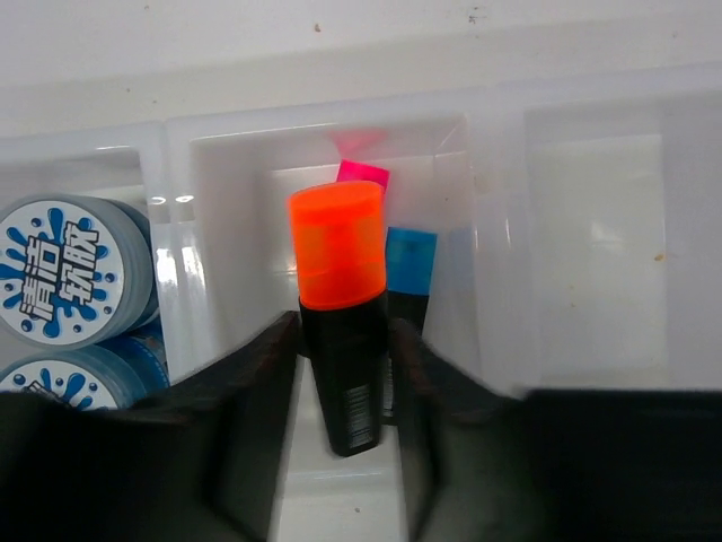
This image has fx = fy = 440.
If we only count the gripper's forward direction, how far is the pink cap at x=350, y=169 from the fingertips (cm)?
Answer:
roughly 10.1 centimetres
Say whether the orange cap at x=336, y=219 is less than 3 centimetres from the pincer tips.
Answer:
no
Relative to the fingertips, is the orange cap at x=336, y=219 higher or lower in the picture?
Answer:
higher
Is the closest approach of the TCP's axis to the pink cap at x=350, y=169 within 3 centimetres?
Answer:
yes
